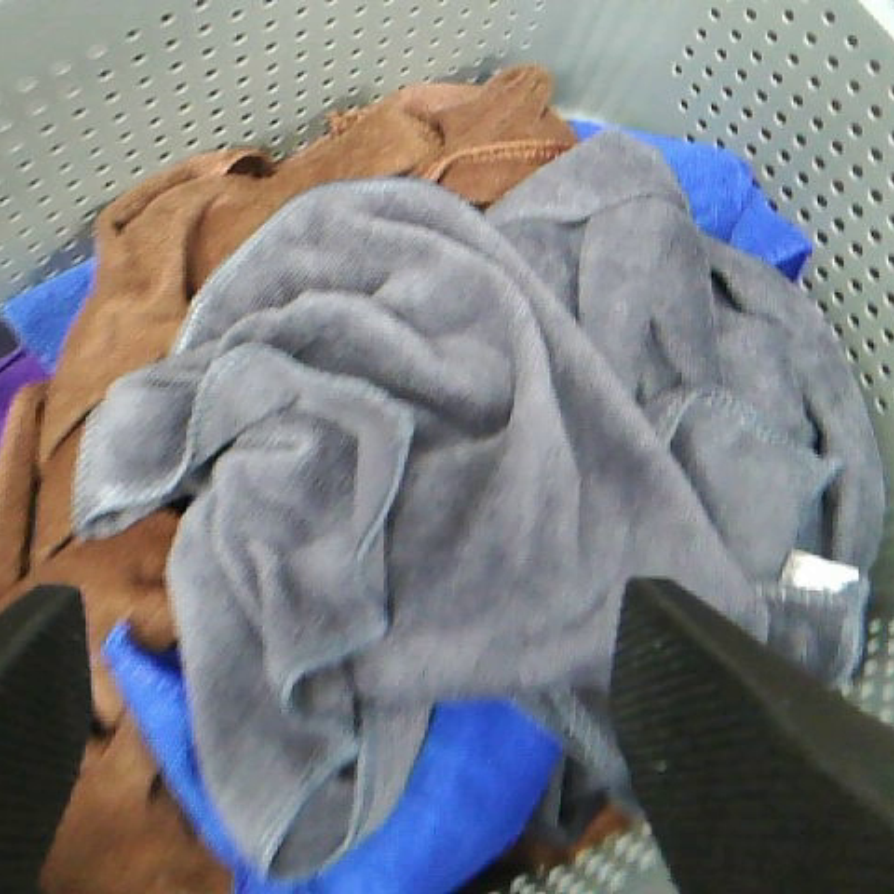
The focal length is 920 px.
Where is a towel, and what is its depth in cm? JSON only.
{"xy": [438, 419], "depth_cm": 28.5}
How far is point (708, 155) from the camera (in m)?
0.343
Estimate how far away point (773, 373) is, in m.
0.311
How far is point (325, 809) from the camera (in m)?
0.246
